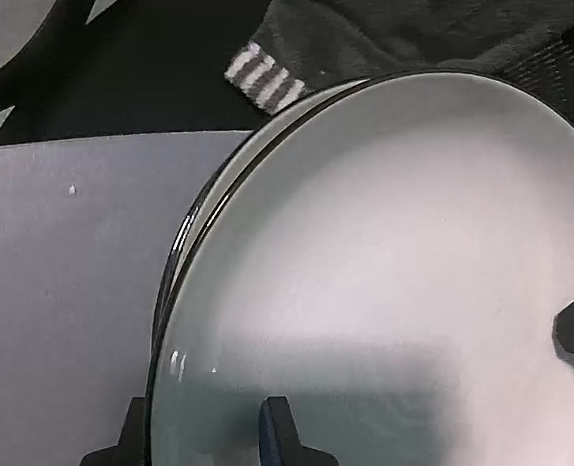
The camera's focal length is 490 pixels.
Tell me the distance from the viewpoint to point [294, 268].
12.3 centimetres
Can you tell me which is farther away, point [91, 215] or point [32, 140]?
point [32, 140]
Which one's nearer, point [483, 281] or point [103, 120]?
point [483, 281]
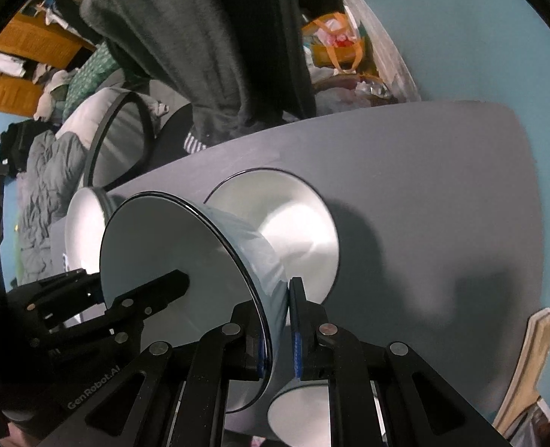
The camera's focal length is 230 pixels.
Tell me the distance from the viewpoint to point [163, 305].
11.5 centimetres
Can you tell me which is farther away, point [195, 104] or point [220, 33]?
point [195, 104]
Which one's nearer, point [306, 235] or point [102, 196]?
point [306, 235]
